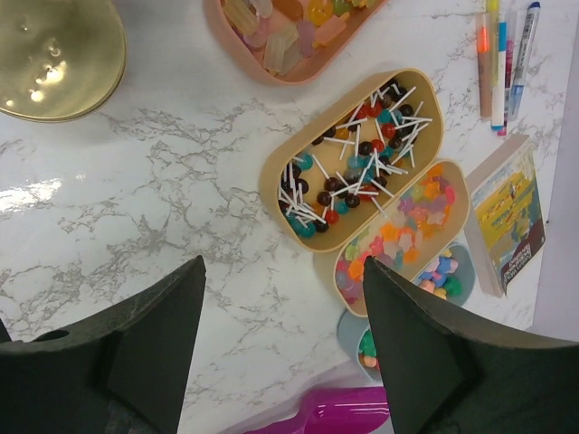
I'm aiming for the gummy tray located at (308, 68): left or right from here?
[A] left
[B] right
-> B
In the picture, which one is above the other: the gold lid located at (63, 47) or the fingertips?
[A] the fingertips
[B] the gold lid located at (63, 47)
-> B
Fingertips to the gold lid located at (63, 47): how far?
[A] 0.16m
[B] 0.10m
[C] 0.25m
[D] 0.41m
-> A
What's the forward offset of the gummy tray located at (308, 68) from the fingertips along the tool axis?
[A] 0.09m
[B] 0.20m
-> B
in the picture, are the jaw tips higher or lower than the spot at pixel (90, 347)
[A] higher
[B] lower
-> A
